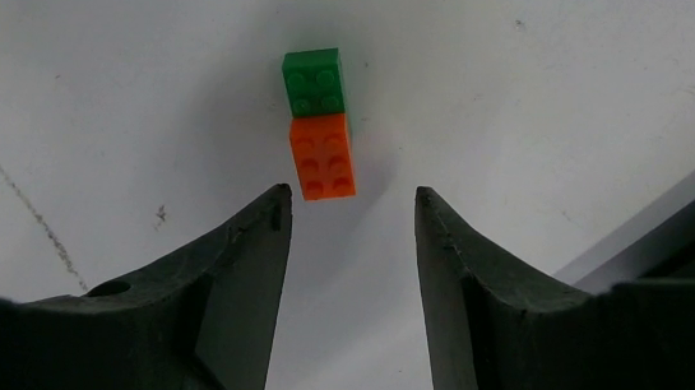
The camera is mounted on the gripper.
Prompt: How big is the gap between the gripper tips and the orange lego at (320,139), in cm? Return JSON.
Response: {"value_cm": 2.0}

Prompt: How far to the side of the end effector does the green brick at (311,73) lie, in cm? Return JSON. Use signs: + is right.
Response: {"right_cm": -1.0}

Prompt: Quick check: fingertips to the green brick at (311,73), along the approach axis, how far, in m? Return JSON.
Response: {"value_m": 0.019}

